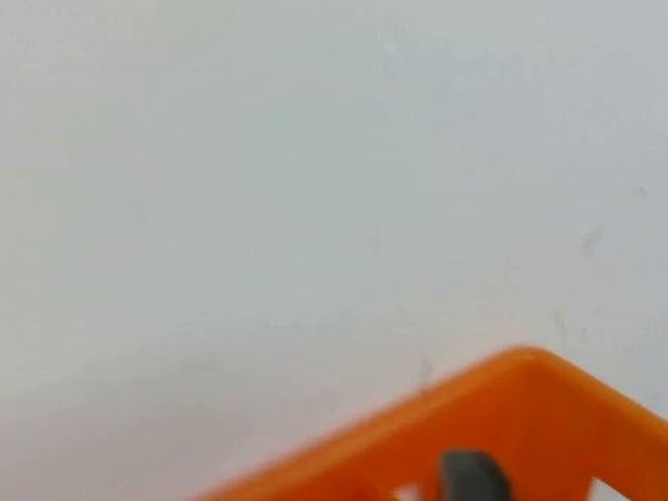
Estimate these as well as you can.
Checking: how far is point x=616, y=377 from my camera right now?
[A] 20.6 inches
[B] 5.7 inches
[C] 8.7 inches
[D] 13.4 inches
D
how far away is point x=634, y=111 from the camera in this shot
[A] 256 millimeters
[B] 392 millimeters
A
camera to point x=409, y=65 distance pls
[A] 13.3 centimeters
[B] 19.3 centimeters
B
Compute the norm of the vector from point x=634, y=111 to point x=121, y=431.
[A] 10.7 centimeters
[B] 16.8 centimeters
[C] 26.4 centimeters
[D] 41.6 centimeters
B
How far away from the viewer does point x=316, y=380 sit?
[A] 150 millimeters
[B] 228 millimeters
B
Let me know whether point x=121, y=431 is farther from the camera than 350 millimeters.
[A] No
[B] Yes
A
